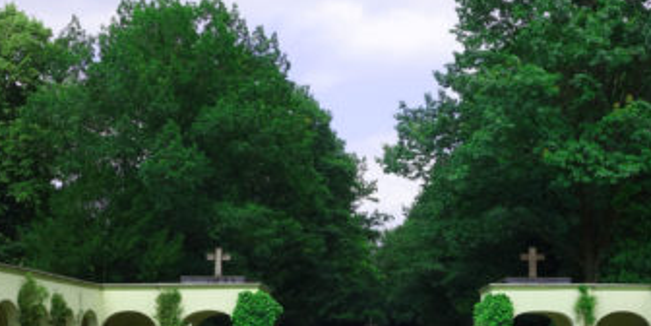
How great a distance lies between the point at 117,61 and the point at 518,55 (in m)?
17.7

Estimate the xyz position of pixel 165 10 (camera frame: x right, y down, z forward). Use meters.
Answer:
(-7.41, -7.07, 45.44)

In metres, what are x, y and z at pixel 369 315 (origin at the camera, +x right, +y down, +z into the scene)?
(3.40, 11.81, 75.74)

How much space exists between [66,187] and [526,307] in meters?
21.4

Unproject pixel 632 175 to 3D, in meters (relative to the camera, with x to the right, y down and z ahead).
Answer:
(11.83, 0.49, 37.01)

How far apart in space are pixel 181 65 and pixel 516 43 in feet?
50.2

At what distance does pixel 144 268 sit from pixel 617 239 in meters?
20.4

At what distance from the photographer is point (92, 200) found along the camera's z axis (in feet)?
146

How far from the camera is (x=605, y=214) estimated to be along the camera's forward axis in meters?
41.7

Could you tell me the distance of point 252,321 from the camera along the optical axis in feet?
115

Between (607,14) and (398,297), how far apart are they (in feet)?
123

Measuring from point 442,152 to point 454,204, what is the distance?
2.66 meters

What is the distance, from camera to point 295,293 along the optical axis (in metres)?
58.3

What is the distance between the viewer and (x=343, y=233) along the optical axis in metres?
57.9

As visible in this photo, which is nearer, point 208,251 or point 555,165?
point 555,165

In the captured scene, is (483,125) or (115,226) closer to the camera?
(483,125)

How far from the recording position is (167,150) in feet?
136

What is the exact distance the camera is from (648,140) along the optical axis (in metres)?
35.6

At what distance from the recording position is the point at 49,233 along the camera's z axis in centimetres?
4276

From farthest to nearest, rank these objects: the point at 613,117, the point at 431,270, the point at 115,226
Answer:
the point at 431,270 → the point at 115,226 → the point at 613,117

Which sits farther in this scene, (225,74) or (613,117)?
(225,74)

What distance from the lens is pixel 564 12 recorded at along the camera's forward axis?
36.9m

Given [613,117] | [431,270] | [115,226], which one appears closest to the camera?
[613,117]
